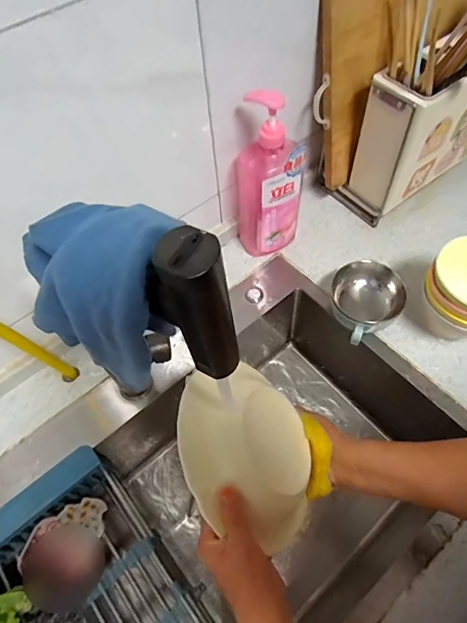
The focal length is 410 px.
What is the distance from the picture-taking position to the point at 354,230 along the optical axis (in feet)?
2.40

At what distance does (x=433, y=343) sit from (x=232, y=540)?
0.43 meters

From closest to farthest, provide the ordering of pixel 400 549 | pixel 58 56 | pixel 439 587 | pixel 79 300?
pixel 79 300, pixel 58 56, pixel 439 587, pixel 400 549

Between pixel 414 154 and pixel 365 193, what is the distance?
10.4 centimetres

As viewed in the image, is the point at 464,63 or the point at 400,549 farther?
the point at 400,549

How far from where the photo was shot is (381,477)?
42.9 cm

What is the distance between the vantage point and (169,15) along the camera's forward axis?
41.0cm

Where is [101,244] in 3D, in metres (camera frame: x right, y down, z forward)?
(-0.080, -0.040, 0.245)

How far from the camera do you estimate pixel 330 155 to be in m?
0.69

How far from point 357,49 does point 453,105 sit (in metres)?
0.16

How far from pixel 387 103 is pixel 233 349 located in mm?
468

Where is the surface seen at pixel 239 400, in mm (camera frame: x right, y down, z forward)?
(6, 92, 423)

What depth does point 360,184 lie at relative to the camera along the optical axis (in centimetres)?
69.9

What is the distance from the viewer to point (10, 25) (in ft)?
1.09

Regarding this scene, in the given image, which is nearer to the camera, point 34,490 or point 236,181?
point 34,490

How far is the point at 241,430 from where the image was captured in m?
0.41

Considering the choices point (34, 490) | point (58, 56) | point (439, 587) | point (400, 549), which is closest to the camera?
point (58, 56)

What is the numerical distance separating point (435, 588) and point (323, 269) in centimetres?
45.6

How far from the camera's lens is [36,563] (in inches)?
20.96

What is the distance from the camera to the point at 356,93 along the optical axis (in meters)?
0.61

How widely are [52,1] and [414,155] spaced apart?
515 millimetres

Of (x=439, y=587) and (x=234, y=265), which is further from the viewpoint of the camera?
(x=234, y=265)

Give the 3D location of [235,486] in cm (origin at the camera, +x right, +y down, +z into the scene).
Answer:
(0.2, 16.4, 37.9)
